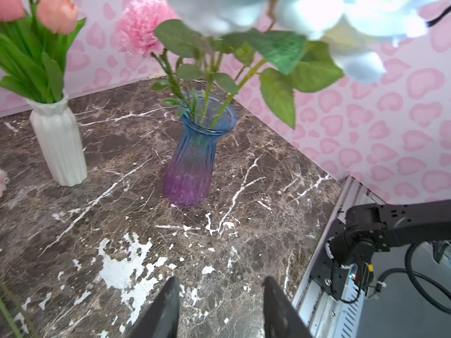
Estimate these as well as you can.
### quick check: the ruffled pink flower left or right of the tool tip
Left.

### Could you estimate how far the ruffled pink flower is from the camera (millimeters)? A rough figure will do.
~197 mm.

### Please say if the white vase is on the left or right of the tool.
Left.

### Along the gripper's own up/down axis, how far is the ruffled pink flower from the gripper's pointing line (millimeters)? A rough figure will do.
Up by 104 mm.

